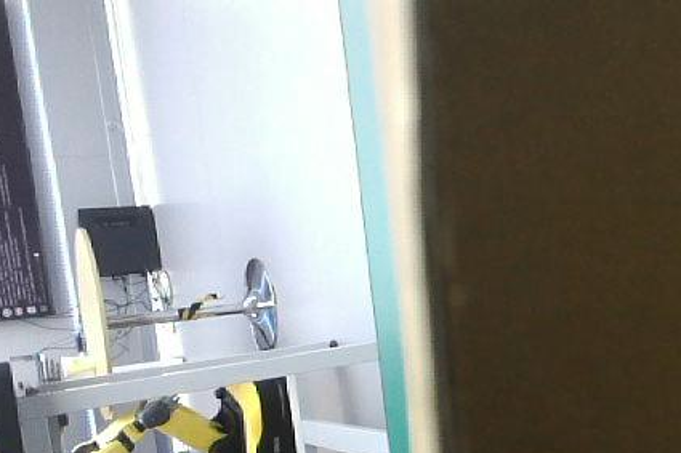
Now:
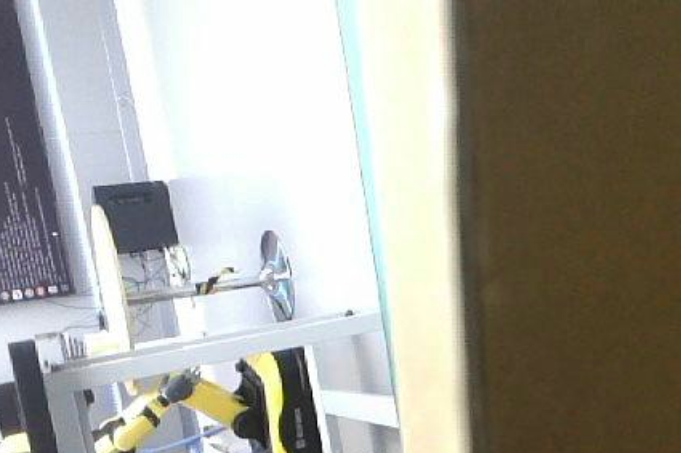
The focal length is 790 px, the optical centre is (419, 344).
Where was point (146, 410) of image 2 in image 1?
[121, 435]
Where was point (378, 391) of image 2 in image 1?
[361, 423]
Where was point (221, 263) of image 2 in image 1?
[205, 289]
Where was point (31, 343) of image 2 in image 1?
[6, 365]
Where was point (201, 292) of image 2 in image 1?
[183, 317]
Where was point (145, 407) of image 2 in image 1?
[119, 432]
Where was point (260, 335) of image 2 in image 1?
[242, 363]
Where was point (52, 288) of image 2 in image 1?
[30, 309]
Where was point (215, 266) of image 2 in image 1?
[198, 292]
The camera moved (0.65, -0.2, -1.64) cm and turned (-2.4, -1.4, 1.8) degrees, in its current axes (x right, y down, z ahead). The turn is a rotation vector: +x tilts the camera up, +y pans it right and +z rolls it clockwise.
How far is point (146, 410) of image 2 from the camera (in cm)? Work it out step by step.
In image 1: (121, 435)
Lens distortion: small
Corrected for the turn = (121, 435) rotated by (2.4, 1.4, -1.8) degrees = (146, 410)
Parallax in x = 146 - 146 = 0 px, too small to triangulate
Depth by eye: about 287.7 cm
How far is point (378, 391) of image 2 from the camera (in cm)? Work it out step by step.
In image 1: (361, 423)
Lens distortion: small
Corrected for the turn = (361, 423) rotated by (2.4, 1.4, -1.8) degrees = (383, 391)
Parallax in x = 383 - 378 = 5 px, too small to triangulate
Depth by eye: about 266.1 cm
